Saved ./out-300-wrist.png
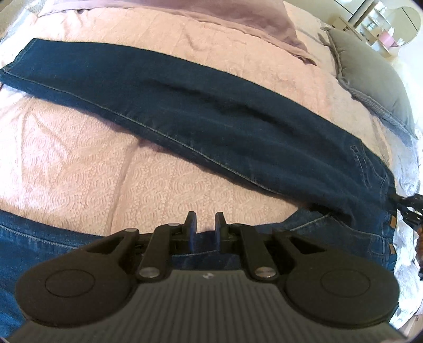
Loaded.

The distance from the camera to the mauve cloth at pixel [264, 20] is 36 centimetres.
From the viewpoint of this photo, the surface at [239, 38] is 34 centimetres away.
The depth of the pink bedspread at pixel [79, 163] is 17 centimetres.
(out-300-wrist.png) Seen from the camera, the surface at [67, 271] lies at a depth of 5 centimetres.
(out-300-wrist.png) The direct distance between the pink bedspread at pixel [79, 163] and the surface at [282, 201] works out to 23 centimetres.
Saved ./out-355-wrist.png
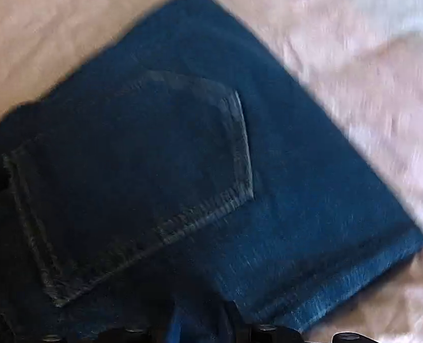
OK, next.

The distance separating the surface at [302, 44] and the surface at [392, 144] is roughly 11 centimetres.
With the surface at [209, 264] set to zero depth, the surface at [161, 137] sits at 3 centimetres.
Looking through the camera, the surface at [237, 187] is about 19 centimetres away.
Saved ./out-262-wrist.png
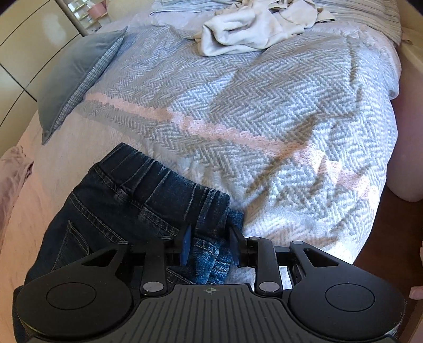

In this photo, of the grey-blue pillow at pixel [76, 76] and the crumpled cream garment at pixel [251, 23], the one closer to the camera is the crumpled cream garment.
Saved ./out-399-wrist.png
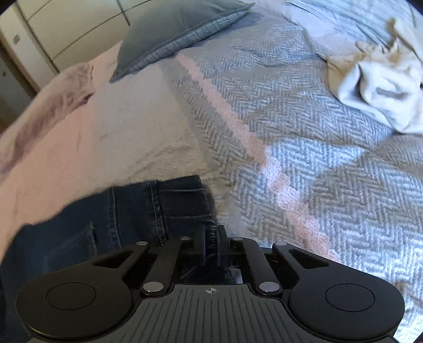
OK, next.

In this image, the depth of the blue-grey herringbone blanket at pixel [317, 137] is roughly 19 centimetres.
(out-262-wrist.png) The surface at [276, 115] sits 18 centimetres from the camera.
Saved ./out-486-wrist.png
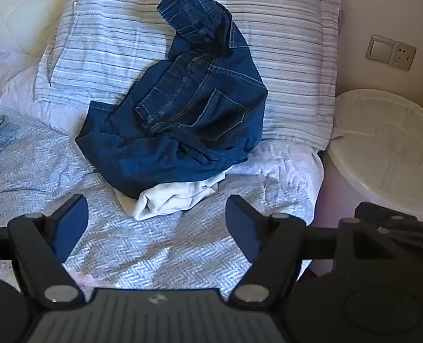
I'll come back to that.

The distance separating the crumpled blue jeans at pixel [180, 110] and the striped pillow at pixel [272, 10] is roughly 32 centimetres.
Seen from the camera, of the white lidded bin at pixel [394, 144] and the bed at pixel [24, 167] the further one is the white lidded bin.
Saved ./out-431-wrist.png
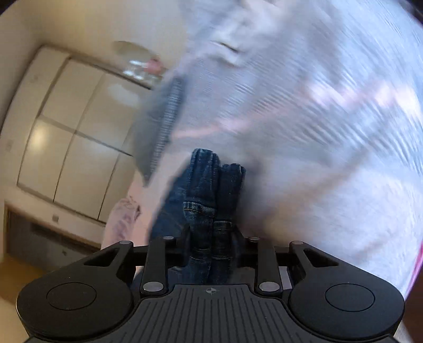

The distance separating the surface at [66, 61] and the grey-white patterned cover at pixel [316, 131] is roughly 255 centimetres.
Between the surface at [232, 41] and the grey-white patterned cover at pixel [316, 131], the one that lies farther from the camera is the surface at [232, 41].
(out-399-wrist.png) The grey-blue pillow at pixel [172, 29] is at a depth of 38 centimetres.
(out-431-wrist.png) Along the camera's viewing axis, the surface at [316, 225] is 11 centimetres out.
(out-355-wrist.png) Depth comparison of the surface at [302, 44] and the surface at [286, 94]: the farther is the surface at [302, 44].
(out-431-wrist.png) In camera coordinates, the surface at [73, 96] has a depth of 159 centimetres.
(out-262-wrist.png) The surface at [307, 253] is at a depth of 8 centimetres.
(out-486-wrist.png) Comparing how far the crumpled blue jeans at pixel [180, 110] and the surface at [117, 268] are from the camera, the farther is the crumpled blue jeans at pixel [180, 110].
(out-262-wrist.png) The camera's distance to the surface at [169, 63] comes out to 34 centimetres.
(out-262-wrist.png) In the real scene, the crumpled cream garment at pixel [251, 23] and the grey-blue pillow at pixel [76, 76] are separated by 50 centimetres, point to point.
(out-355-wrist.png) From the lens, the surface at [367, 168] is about 20 centimetres away.
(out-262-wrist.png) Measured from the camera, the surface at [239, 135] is 20 centimetres away.
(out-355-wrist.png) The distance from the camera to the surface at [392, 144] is 22 centimetres.
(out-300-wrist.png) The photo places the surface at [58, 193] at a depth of 15 centimetres.
